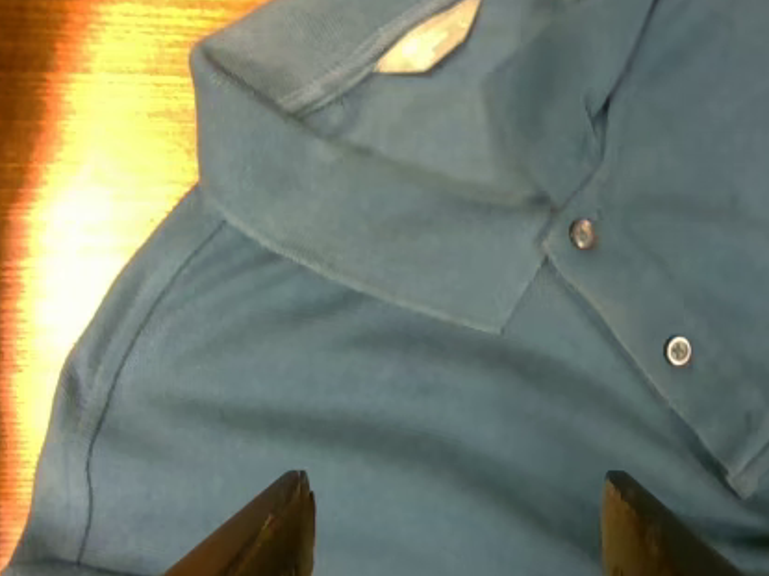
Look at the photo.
Fingertip proximity: the small pale label at [438, 36] or the collar at [421, 239]? Use a full sentence. -> Out of the small pale label at [438, 36] and the collar at [421, 239], the TCP is closer to the collar.
From the jaws, how far left or right is the button at [582, 234]? Answer in inches. Use a full sentence. -> The lateral offset of the button at [582, 234] from the gripper fingertips is 1.9 inches right.
Given the gripper's current pointing direction, how far ahead of the fingertips is the button at [582, 234]? Answer in inches. Use a full sentence. -> Counting only the direction the gripper points, the button at [582, 234] is ahead of the jaw tips by 6.1 inches.
